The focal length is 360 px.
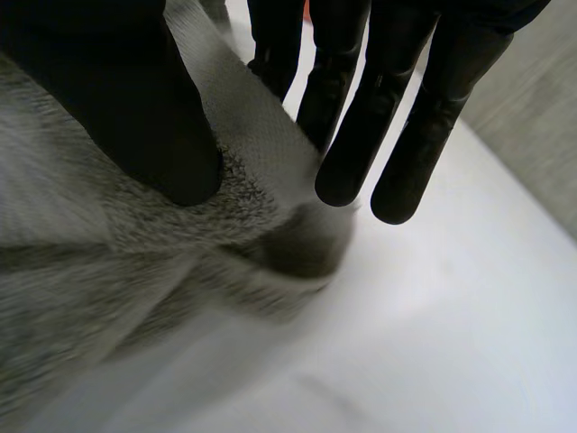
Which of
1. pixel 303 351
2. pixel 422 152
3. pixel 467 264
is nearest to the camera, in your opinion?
pixel 422 152

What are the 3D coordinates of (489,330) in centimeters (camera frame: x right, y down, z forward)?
(14.7, 8.4, 25.4)

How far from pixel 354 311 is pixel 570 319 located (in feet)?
0.864

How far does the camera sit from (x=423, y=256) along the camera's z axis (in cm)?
27.0

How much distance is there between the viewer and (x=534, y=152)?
0.523 metres

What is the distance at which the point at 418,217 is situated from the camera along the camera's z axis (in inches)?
11.94

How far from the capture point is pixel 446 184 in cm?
37.9

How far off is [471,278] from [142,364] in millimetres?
255

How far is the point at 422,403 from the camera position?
0.186 m

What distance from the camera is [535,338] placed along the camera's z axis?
0.912ft

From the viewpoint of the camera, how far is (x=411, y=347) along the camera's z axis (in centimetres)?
20.7

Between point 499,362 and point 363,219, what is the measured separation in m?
0.132

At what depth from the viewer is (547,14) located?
498mm

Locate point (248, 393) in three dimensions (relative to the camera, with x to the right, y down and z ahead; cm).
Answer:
(-1.5, 7.5, 14.6)

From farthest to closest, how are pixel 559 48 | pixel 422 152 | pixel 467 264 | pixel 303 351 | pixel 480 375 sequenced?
pixel 559 48 > pixel 467 264 > pixel 480 375 > pixel 303 351 > pixel 422 152

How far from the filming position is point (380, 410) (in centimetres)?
17.1

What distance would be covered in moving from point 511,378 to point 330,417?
0.499ft

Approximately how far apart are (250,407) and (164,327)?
0.048 metres

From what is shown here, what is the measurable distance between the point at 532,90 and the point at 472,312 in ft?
1.409

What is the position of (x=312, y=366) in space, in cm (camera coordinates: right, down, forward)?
(1.3, 7.3, 16.8)

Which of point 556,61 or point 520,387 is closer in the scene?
point 520,387

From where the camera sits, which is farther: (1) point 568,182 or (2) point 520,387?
(1) point 568,182

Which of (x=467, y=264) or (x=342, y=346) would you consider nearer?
(x=342, y=346)
